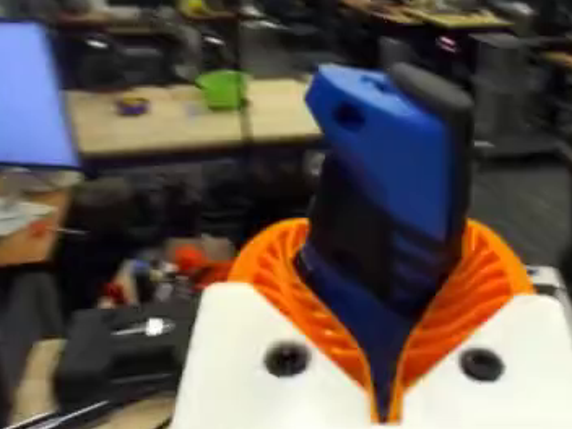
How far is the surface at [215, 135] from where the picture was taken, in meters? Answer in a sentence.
That's 2.62 m.
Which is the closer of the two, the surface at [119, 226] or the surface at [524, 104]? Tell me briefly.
Closer: the surface at [119, 226]
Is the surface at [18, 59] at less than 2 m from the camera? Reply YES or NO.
YES
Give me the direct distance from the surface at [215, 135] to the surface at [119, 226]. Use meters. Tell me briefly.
roughly 0.61 m
